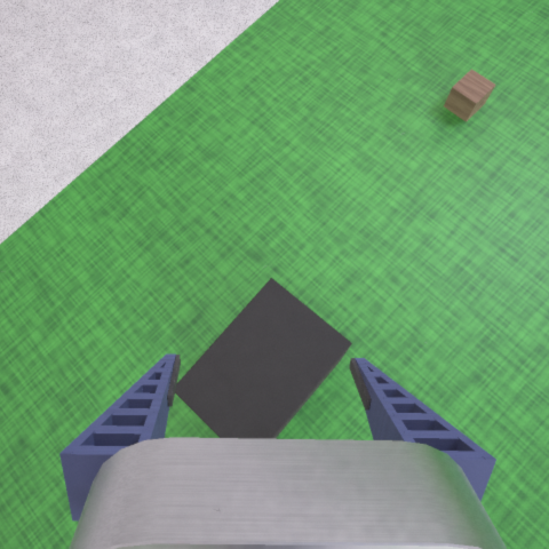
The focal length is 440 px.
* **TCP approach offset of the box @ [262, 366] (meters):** 0.044
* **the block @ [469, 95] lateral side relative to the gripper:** right
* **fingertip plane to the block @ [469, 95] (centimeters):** 22.2
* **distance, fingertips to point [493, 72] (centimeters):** 35.6
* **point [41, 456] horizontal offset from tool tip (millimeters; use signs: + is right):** -163
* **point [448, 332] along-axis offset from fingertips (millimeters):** 119
